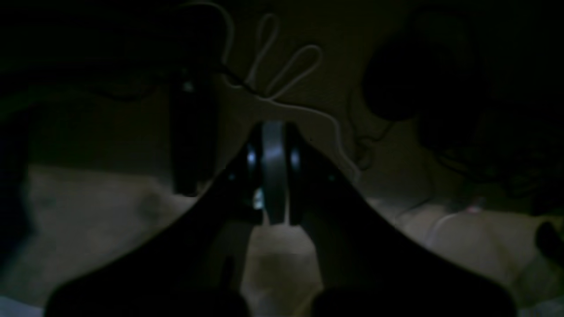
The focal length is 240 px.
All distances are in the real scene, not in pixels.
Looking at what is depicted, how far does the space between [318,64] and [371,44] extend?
0.186 feet

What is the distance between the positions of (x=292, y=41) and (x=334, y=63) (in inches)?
1.91

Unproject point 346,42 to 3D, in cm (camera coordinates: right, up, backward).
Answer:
(6.4, 11.7, -24.2)

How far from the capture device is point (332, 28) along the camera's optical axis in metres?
0.23

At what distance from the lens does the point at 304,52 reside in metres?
0.24

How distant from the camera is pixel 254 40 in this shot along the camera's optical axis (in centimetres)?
23.5

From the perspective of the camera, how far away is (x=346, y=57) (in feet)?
0.81

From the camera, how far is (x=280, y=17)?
22.8 cm

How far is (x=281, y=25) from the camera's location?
231 millimetres

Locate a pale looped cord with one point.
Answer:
[284,72]

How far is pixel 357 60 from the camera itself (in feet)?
0.82

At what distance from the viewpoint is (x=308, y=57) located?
247 mm

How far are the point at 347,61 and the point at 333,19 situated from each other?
0.04 metres

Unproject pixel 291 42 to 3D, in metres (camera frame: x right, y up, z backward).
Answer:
(0.009, 0.115, -0.240)

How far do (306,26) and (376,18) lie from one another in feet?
0.23
